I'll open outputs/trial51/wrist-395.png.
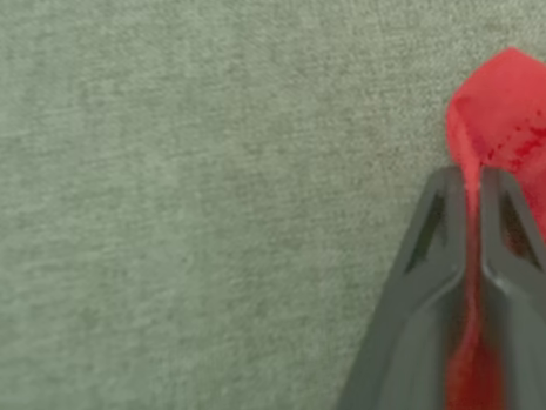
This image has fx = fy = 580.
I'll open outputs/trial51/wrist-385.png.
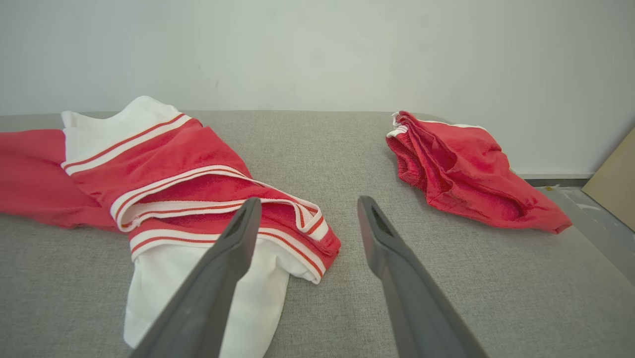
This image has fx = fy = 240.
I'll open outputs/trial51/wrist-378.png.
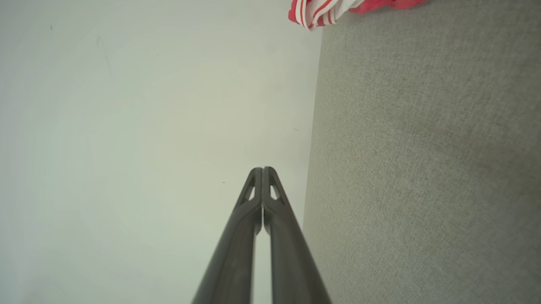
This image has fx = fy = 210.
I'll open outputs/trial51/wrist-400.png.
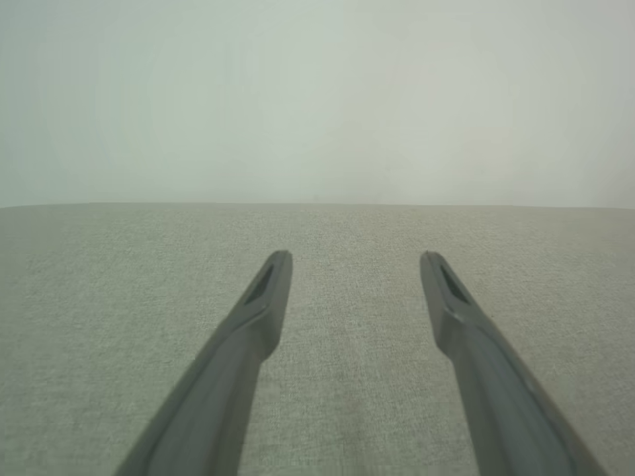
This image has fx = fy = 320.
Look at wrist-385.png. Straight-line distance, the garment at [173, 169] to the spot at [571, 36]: 0.954 metres.
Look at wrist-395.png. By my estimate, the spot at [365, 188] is 0.096 metres from the camera.
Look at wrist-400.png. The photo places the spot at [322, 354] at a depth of 0.190 metres.
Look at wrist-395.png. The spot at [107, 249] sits 0.104 metres from the camera.
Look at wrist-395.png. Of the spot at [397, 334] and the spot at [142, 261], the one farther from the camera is the spot at [142, 261].
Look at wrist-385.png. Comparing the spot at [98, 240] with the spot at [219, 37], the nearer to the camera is the spot at [98, 240].
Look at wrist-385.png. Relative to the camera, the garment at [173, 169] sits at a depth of 0.213 metres.
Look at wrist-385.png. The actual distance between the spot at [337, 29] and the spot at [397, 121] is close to 0.355 metres.
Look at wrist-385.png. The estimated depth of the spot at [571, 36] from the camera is 0.584 metres.
